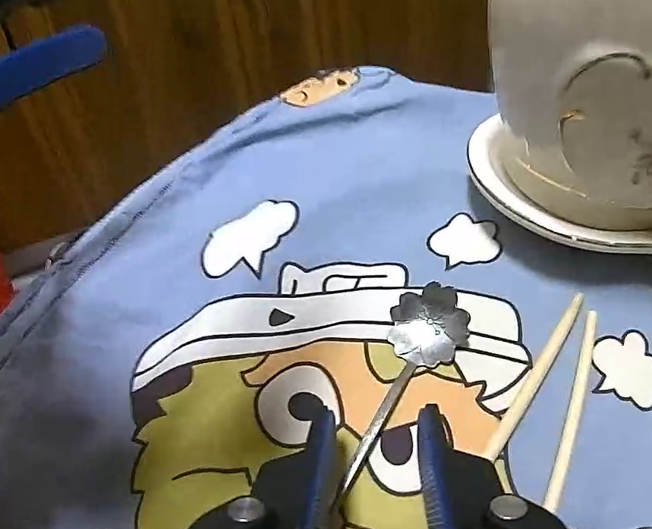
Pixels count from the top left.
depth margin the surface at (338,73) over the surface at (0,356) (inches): 4.6
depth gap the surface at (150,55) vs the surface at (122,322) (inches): 20.4
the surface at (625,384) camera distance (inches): 5.1
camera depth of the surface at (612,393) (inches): 5.1
